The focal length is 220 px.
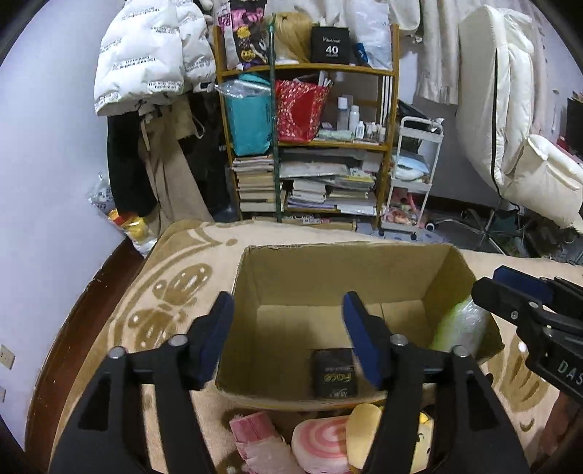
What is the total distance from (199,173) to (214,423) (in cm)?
102.8

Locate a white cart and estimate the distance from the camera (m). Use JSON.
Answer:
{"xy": [412, 182], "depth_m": 0.846}

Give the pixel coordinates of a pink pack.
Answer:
(255, 434)

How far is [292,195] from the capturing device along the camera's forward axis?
3.347 ft

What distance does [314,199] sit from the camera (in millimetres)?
1022

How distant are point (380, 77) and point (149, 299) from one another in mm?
1176

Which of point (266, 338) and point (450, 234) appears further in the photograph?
point (450, 234)

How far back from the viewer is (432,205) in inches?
47.42

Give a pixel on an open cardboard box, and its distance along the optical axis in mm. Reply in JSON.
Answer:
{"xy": [328, 270], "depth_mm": 244}

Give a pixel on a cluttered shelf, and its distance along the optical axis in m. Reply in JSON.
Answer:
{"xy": [311, 143], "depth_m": 0.848}

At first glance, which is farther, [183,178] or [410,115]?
[183,178]

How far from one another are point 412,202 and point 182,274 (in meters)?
1.18

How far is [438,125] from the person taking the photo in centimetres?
65.9

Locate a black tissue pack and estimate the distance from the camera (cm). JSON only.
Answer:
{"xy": [334, 374], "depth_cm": 20.5}

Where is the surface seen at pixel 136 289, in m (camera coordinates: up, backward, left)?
(-0.096, -0.341, 0.281)

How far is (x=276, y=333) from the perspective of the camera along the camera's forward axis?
0.26 meters

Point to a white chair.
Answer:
(517, 146)

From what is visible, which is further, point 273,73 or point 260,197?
point 260,197

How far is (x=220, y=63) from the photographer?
64.2cm

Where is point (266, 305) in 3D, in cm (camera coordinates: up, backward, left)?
(-9.0, -29.1, 2.8)

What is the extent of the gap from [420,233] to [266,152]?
2.840 ft

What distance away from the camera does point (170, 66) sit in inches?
17.34

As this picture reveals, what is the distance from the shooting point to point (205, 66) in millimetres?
586
